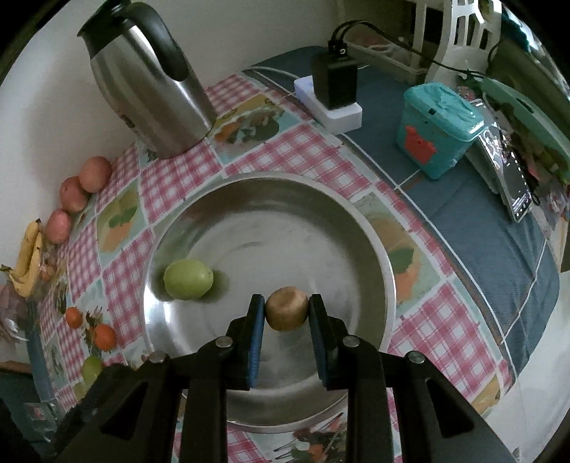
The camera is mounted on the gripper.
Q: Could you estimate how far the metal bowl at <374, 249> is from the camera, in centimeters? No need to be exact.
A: 16cm.
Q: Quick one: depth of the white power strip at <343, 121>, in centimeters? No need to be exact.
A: 22cm.
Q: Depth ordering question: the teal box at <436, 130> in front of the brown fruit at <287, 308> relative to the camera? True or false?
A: False.
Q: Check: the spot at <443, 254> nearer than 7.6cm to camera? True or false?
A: False.
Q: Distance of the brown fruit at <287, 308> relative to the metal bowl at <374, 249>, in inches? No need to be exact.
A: 3in.
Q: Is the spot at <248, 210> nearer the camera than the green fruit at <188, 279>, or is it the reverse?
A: The green fruit at <188, 279>.
